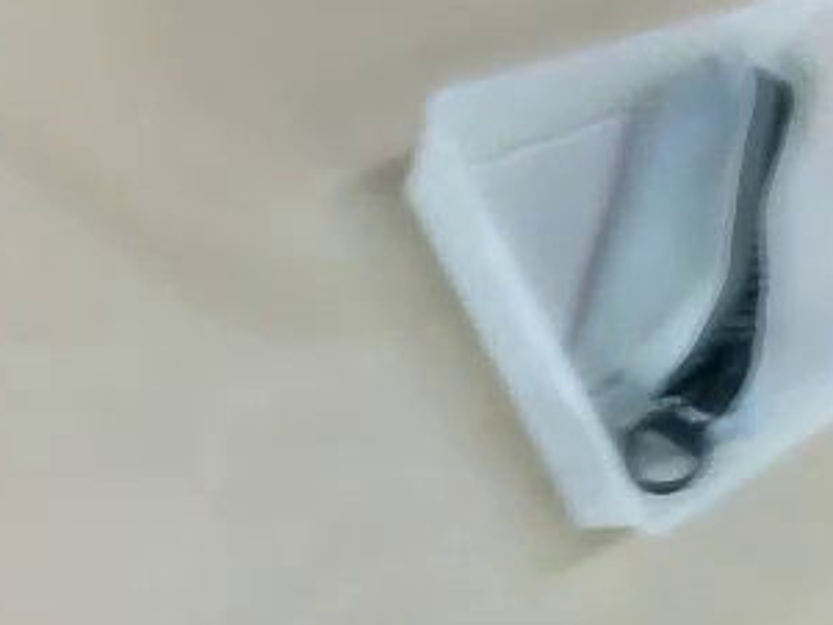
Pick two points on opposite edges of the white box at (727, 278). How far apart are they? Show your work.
True size: about 21.1 cm
Edges: (611, 46), (805, 434)
Size in the image = sqrt((805 - 611)^2 + (434 - 46)^2) = 434 px
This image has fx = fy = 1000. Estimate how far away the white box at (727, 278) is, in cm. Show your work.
Depth = focal length * true size / size in the image = 1000 * 21.1 / 434 = 48.6 cm
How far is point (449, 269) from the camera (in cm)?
48.8
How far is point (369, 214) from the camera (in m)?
0.486
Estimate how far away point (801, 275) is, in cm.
52.9
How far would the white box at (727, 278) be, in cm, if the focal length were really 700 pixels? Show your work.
Depth = focal length * true size / size in the image = 700 * 21.1 / 434 = 34.0 cm
